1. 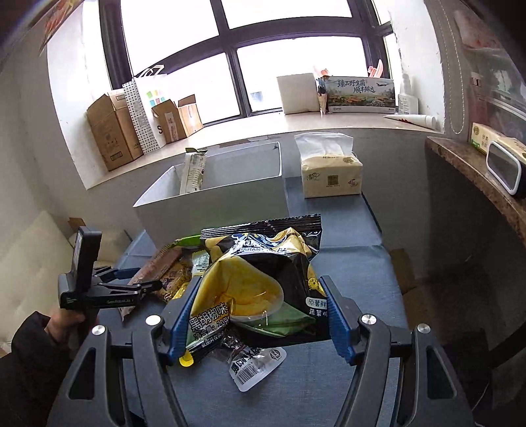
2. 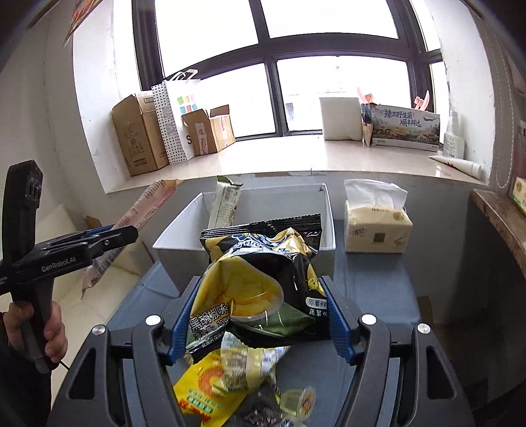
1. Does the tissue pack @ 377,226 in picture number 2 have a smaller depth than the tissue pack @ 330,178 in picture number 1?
yes
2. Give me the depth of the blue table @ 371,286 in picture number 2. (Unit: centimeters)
30.3 cm
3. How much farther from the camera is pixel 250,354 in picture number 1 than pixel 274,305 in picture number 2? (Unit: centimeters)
9.8 cm
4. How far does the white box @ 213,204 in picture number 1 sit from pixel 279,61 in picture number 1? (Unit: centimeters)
93.4 cm
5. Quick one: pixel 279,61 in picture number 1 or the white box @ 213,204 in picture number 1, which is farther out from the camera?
pixel 279,61 in picture number 1
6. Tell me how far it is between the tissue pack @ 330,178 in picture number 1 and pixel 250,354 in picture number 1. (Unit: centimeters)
36.1 cm
